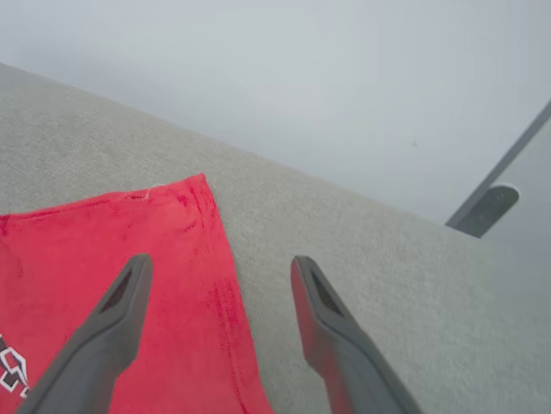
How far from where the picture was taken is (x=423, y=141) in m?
0.503

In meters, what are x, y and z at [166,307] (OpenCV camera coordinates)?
(-0.077, 0.071, 0.245)

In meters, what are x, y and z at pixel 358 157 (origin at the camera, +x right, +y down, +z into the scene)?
(0.121, -0.073, 0.559)

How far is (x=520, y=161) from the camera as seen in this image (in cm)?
54.7

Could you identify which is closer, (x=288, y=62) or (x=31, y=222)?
(x=31, y=222)

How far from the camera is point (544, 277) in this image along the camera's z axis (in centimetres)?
33.3

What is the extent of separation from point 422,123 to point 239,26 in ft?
0.871

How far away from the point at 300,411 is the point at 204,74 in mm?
450

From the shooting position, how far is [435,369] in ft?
0.850

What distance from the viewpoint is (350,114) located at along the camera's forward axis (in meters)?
0.509

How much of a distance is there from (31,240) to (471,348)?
0.338 metres

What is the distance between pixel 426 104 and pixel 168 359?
413 mm

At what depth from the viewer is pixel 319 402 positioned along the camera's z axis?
0.230 m

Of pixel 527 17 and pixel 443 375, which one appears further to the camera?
pixel 527 17

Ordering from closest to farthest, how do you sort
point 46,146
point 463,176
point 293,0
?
1. point 46,146
2. point 293,0
3. point 463,176

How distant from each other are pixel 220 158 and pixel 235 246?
0.348 ft

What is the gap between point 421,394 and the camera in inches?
9.68

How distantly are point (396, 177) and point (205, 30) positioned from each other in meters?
0.346

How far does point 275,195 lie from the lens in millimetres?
331

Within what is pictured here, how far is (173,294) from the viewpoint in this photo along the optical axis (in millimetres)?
252

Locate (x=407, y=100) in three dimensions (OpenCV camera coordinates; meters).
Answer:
(0.161, -0.131, 0.470)

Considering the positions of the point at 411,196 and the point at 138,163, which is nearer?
the point at 138,163

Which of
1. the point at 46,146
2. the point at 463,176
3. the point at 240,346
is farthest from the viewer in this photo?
the point at 463,176
